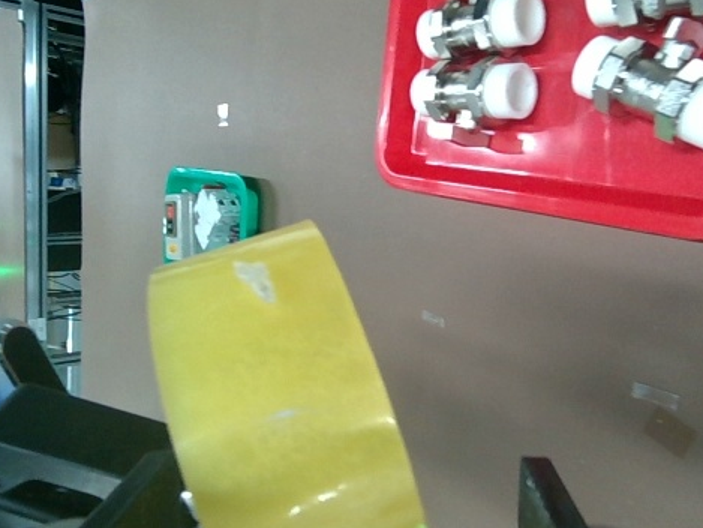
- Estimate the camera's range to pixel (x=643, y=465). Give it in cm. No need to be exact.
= 39
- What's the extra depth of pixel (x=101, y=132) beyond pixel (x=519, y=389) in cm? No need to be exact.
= 81
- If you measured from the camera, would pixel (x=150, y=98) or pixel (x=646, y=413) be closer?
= pixel (x=646, y=413)
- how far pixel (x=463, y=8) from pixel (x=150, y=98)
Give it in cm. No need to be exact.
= 78
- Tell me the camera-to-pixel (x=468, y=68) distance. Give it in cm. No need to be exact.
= 45
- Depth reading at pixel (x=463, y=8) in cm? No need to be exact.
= 43
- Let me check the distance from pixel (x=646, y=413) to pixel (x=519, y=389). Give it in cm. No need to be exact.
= 11
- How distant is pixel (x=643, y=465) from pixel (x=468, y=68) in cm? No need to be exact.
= 32
